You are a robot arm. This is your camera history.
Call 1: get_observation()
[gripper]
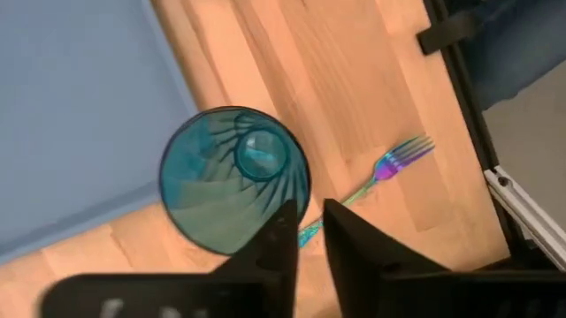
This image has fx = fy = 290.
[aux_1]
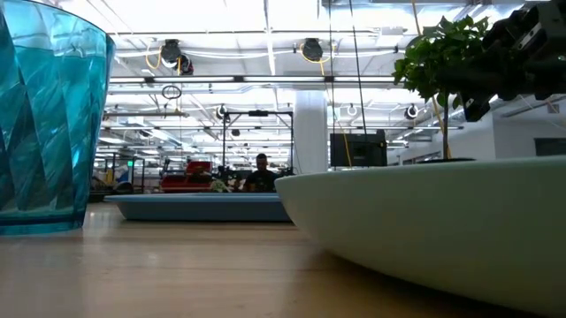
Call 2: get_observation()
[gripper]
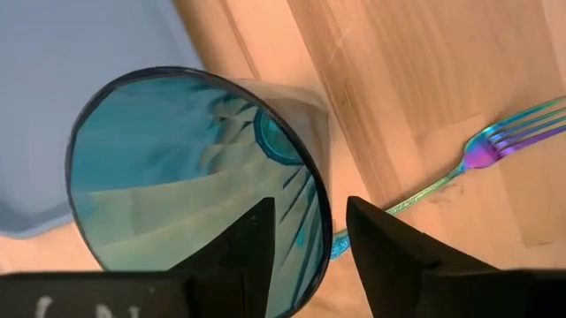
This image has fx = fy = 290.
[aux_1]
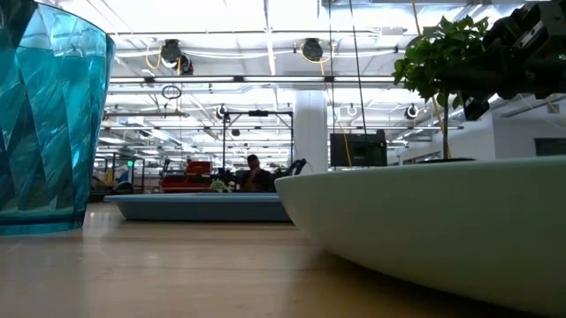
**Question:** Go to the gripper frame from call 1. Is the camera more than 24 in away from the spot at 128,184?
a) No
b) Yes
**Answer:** a)

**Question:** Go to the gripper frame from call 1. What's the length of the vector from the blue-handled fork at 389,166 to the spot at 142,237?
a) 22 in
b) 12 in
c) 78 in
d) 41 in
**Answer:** b)

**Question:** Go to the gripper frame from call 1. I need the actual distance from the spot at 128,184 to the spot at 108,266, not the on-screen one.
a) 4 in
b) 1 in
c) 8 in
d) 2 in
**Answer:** a)

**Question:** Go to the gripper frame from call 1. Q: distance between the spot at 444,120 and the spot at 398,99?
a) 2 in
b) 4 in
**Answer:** a)

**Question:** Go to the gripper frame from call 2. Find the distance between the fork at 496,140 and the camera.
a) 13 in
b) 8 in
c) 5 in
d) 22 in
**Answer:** b)

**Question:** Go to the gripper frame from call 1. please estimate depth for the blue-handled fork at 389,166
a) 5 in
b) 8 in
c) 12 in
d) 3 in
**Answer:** c)

